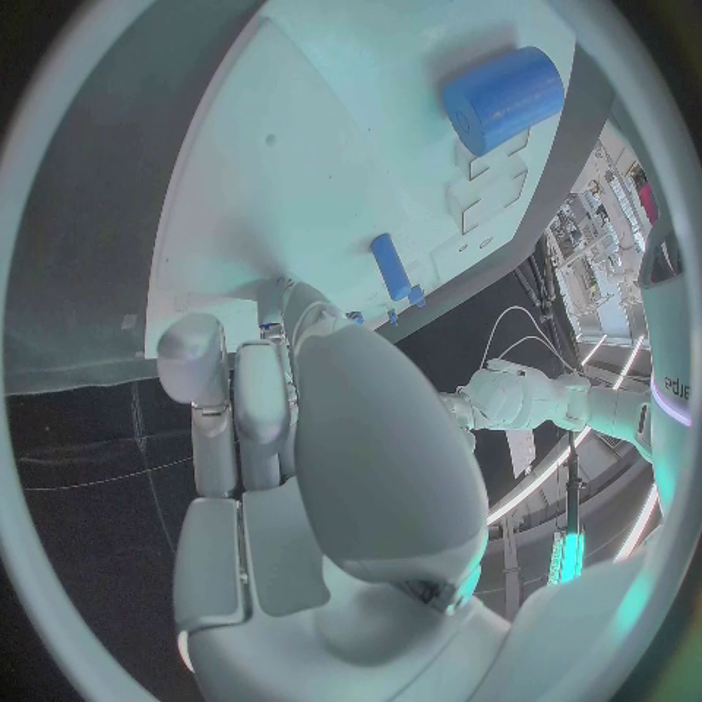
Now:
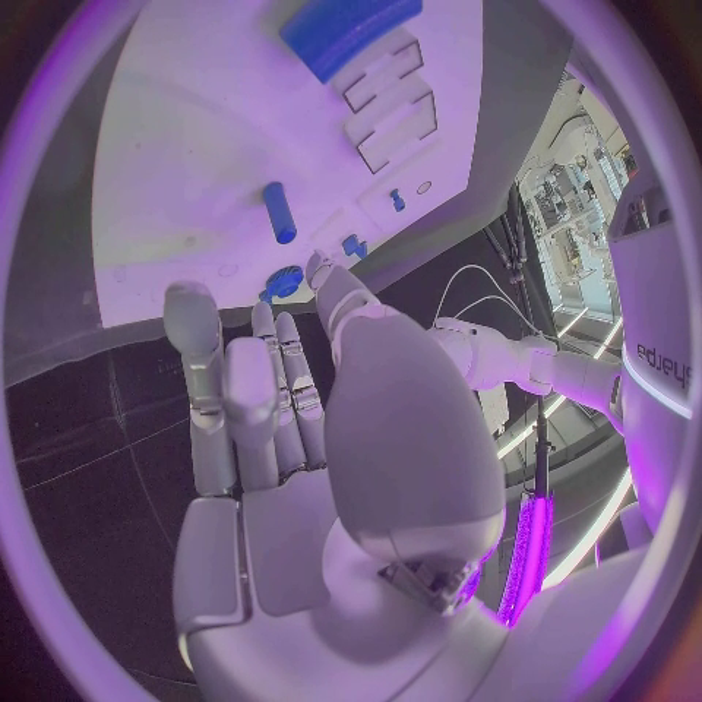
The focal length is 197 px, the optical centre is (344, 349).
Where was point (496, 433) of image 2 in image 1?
[523, 473]
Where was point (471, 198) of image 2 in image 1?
[512, 246]
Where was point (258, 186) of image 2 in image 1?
[370, 236]
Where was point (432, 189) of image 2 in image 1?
[490, 243]
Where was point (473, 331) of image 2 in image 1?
[521, 372]
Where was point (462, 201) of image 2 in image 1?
[506, 249]
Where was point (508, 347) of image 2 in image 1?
[550, 387]
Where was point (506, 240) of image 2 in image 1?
[534, 279]
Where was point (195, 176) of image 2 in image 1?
[316, 208]
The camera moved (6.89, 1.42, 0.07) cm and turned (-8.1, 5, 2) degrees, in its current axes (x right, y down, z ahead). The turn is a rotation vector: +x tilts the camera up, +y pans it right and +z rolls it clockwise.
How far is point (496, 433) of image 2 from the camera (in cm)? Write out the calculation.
In image 1: (523, 473)
Lens distortion: too large to triangulate
Estimated depth ≈ 99.7 cm
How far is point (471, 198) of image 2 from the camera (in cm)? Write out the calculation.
In image 1: (512, 246)
Lens distortion: too large to triangulate
Estimated depth ≈ 30.5 cm
